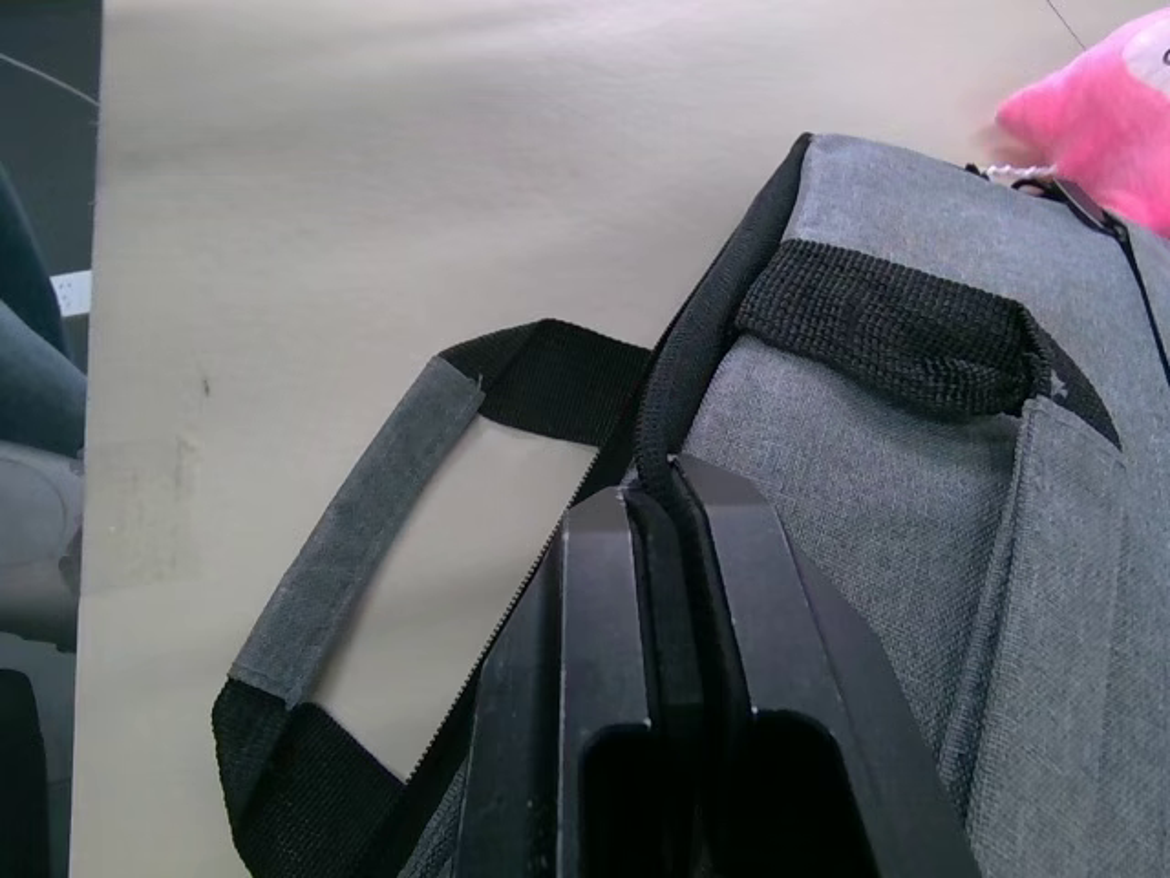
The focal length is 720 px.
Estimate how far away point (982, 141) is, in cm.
27.5
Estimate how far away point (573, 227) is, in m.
0.238
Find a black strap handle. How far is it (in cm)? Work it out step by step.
Location: (885, 324)
Endpoints: (752, 289), (1046, 382)
Span in the image = sqrt((1046 - 752)^2 + (382 - 289)^2) = 308 px
Actual span ≈ 5.3 cm
Depth = focal length * actual span / span in the image = 720 * 5.3 / 308 = 12.4 cm
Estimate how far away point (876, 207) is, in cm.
16.7
